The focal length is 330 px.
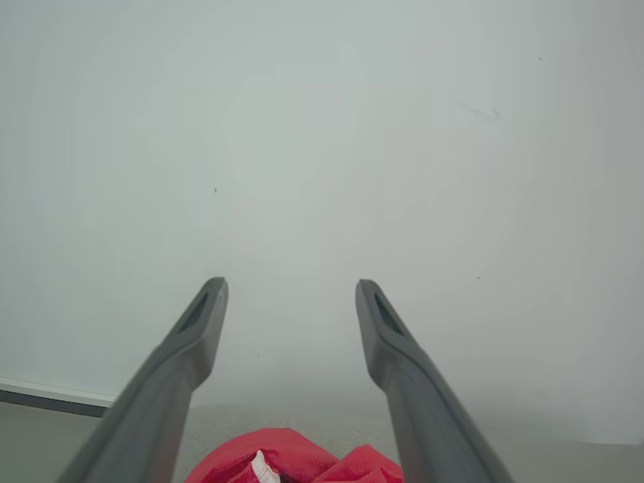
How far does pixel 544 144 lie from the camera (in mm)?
538

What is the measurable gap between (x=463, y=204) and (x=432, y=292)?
164mm

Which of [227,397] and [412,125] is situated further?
[227,397]

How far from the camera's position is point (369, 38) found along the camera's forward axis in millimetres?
489

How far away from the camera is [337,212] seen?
565 mm

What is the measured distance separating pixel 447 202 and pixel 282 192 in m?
0.273

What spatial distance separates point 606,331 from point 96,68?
100.3 centimetres

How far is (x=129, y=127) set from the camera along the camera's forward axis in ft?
1.678

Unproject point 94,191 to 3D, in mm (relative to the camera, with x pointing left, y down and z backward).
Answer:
(390, -87, -537)

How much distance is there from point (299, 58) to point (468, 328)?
0.553 metres

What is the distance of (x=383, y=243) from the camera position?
583 mm

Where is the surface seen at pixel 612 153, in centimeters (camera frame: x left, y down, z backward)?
(-45.6, -13.8, -54.3)

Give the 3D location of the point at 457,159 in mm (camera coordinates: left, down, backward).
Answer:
(-211, -128, -543)

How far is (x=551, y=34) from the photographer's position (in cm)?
49.3

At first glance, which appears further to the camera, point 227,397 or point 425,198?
point 227,397

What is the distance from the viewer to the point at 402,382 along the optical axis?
0.070 metres

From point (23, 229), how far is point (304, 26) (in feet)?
1.944

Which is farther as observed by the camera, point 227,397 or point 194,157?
point 227,397

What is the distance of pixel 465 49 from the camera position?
49.7 centimetres

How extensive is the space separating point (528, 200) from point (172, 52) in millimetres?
601

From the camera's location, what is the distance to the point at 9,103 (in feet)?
1.609
